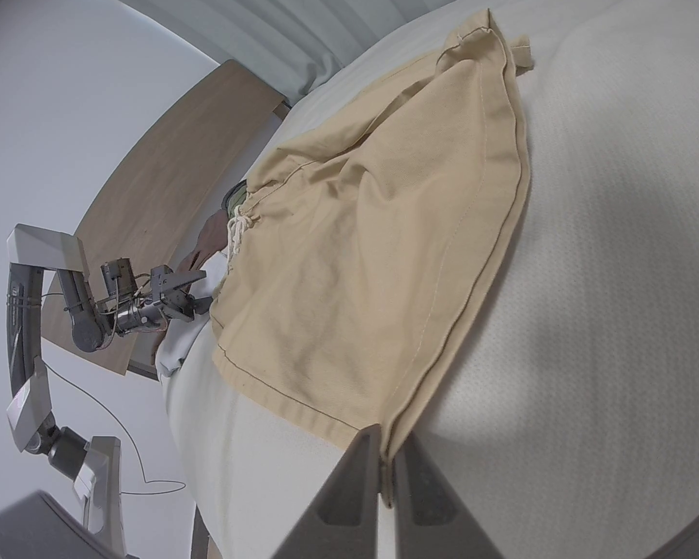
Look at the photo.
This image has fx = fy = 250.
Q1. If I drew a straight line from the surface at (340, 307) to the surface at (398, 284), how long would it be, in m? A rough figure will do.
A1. About 0.04 m, straight-line.

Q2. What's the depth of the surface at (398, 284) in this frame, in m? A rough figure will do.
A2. Roughly 0.12 m.

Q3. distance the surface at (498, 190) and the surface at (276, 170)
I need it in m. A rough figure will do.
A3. I get 0.28 m.

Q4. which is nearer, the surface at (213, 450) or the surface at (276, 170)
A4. That's the surface at (213, 450).

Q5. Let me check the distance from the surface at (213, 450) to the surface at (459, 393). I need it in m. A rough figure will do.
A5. Around 0.26 m, point to point.

